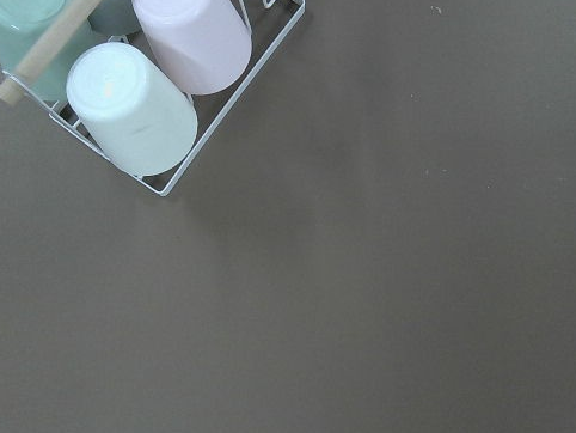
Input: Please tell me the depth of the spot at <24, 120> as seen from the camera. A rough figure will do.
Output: 512 millimetres
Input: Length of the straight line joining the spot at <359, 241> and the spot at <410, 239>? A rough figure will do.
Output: 45 millimetres
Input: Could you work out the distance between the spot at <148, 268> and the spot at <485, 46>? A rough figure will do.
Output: 371 millimetres
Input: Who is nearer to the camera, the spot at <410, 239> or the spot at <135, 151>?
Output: The spot at <135, 151>
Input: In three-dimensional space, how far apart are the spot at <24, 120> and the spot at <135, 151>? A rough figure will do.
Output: 190 millimetres
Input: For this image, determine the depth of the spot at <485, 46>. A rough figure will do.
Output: 518 millimetres
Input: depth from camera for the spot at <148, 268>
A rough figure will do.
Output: 490 millimetres
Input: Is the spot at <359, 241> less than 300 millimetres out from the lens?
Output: No
